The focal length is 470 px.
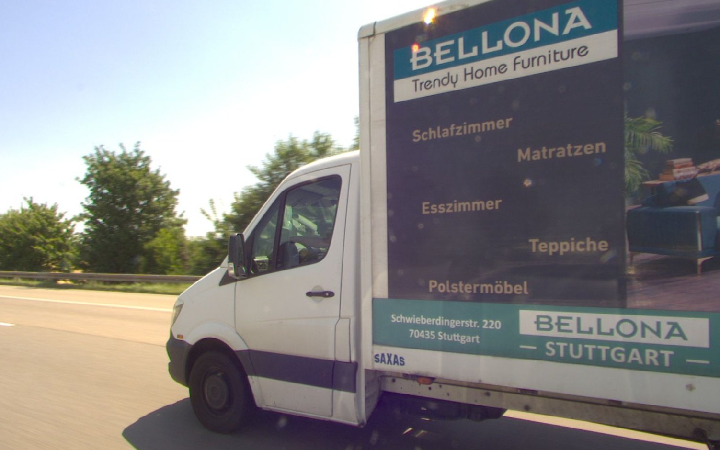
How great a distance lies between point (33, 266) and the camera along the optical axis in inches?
1262

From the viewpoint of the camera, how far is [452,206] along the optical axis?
306 cm

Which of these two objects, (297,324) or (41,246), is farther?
(41,246)

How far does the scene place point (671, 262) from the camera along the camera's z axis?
229cm

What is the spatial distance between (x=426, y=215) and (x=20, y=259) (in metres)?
37.8

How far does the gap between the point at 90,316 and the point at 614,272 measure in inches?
517

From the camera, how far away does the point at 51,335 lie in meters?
9.06

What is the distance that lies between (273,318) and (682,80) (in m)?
2.96

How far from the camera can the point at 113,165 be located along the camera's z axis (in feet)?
89.7

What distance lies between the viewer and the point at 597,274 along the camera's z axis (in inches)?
95.3

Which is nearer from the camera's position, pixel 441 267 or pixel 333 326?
pixel 441 267

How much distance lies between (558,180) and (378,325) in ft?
4.72

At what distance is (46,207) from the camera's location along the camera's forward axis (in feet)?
113

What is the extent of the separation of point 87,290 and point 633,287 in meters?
24.2

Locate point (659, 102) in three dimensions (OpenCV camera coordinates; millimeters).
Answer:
(1451, -567, 2341)

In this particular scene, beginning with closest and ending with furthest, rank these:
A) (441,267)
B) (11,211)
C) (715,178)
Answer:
(715,178) → (441,267) → (11,211)

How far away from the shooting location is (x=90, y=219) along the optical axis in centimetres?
2762

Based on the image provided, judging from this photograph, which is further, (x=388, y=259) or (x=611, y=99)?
(x=388, y=259)

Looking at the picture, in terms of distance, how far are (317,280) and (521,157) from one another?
5.37ft

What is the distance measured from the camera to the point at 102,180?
27526 millimetres

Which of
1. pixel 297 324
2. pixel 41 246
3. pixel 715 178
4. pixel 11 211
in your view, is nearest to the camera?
pixel 715 178

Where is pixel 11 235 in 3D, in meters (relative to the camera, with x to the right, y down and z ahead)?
(-25.09, 0.75, 33.48)

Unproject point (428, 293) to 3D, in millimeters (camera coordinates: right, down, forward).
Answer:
(447, 428, 3032)
